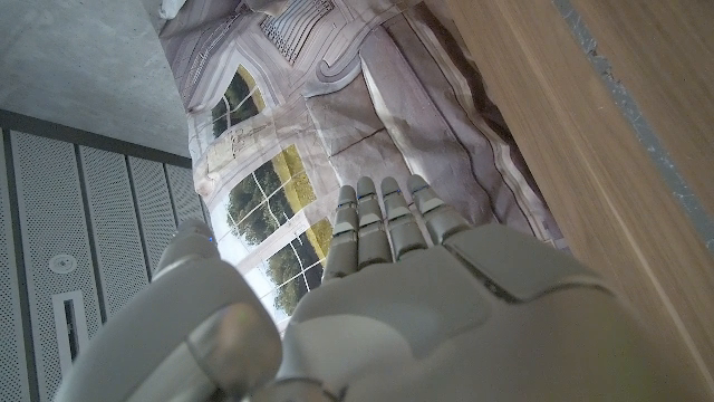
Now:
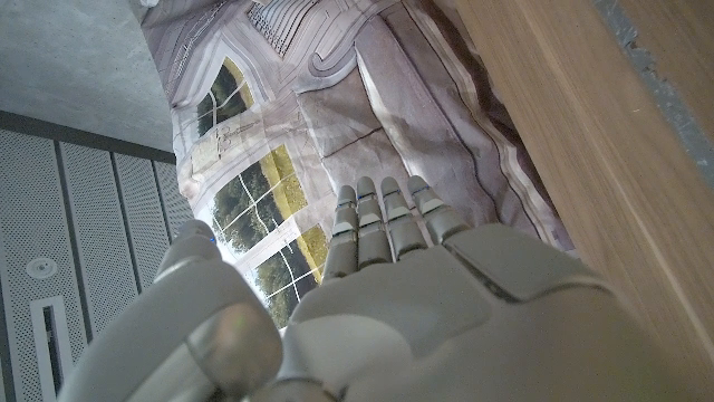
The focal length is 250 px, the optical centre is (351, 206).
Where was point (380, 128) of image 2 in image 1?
[383, 129]
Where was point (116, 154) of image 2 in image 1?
[131, 157]
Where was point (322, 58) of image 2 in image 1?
[329, 65]
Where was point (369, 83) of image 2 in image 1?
[373, 87]
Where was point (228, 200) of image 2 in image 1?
[242, 196]
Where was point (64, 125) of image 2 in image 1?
[83, 130]
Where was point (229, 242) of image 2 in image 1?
[242, 236]
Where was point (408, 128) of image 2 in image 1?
[409, 129]
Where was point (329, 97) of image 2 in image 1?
[336, 101]
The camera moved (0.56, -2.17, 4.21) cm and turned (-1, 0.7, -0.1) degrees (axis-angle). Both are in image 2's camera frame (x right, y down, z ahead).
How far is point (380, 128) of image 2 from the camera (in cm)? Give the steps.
Match in image 1: (383, 129)
Lens distortion: small
Without the rotation = (383, 129) rotated by (1, -0.7, 0.1) degrees = (380, 124)
Disparity in y = 124 - 128 = -4 px, too small to triangulate
Depth ~ 53.1 cm
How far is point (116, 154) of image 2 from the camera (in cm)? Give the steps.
Match in image 1: (131, 157)
Lens distortion: small
Without the rotation = (131, 157) rotated by (1, -0.7, 0.1) degrees = (125, 151)
Disparity in x = 125 - 116 = 9 px, too small to triangulate
Depth ~ 126.2 cm
